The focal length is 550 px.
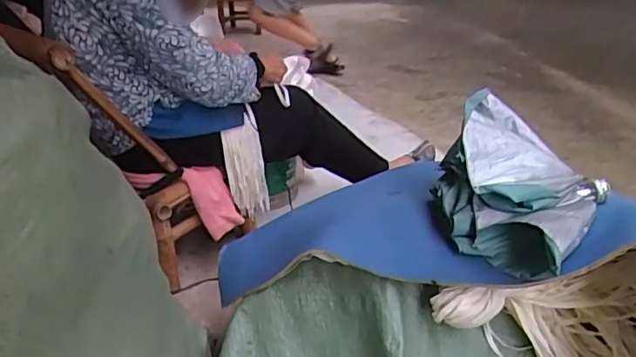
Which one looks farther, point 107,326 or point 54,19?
point 54,19

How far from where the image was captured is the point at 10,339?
45.1cm

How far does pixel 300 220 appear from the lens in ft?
3.167

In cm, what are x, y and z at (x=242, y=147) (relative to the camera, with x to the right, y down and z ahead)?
(-16.1, -6.6, 118.5)

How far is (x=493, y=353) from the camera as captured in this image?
0.839 m

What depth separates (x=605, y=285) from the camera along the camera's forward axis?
0.758 metres

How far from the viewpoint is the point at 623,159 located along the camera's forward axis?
1726mm

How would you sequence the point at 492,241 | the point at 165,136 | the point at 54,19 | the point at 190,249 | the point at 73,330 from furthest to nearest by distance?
the point at 190,249, the point at 165,136, the point at 54,19, the point at 492,241, the point at 73,330

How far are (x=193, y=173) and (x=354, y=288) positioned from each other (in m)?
0.485

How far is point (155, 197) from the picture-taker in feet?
3.766

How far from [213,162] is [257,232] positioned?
0.794 feet

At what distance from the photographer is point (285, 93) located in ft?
4.209

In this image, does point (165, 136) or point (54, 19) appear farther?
point (165, 136)

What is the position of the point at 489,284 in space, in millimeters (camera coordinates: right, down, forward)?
(232, 143, 750)

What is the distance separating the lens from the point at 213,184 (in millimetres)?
1204

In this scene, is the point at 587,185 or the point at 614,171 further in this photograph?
the point at 614,171

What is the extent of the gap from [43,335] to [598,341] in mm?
697

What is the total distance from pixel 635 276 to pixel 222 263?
0.664 meters

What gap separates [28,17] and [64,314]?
2.307 meters

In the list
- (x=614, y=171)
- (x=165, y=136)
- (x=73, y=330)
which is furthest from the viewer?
(x=614, y=171)

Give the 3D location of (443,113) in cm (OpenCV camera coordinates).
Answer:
(49.2, -25.4, 216.8)

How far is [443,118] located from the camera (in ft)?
7.030

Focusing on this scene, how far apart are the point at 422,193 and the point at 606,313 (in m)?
0.321
